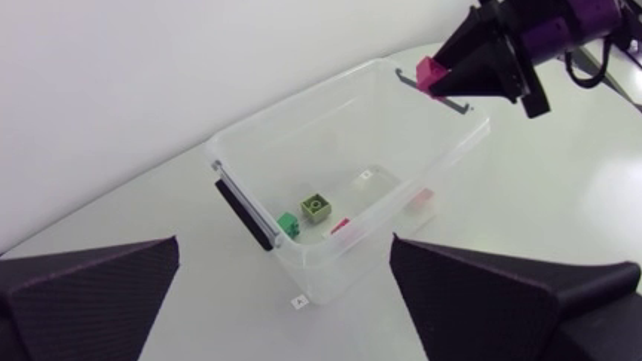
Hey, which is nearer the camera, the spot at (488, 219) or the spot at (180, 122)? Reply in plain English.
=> The spot at (488, 219) sits closer.
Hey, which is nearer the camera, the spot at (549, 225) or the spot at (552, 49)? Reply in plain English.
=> The spot at (552, 49) sits closer.
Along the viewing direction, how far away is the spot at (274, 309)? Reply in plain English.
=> Roughly 0.395 meters from the viewpoint.
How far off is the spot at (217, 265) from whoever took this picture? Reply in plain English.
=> About 0.441 meters from the camera.
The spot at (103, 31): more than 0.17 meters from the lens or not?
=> yes
